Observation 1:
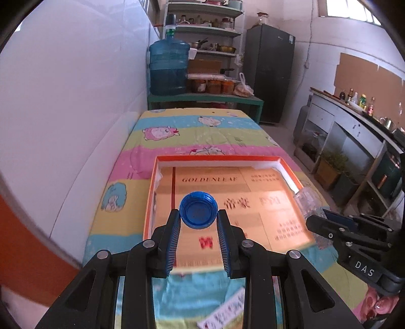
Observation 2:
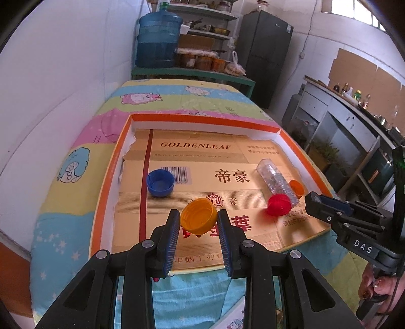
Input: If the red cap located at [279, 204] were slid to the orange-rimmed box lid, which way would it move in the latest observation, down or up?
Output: up
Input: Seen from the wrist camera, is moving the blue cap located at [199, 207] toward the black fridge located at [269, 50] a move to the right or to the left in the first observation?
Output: right
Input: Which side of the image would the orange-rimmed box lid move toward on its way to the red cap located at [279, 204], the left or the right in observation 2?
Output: right
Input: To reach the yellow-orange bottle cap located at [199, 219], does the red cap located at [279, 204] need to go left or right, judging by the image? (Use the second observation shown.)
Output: left
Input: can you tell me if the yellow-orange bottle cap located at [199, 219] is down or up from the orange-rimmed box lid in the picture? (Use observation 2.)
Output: down
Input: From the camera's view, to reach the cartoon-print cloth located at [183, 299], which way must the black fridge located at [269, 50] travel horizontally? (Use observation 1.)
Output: left
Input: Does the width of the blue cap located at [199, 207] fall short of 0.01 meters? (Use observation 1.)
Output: No.
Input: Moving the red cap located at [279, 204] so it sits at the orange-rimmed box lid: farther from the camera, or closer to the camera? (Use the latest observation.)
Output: farther
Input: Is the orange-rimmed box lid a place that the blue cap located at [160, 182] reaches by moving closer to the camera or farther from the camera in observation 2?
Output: farther
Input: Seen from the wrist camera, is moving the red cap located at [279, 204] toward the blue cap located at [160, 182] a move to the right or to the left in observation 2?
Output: left
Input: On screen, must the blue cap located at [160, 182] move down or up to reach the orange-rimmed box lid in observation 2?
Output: up
